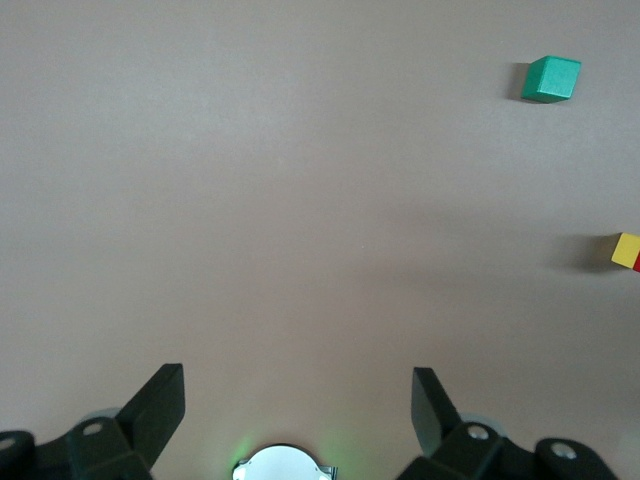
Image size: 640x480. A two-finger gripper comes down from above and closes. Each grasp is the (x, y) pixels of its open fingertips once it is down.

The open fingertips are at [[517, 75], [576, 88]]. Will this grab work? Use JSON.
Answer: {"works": true}

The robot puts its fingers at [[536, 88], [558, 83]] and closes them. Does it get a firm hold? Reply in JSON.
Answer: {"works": false, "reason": "too_narrow"}

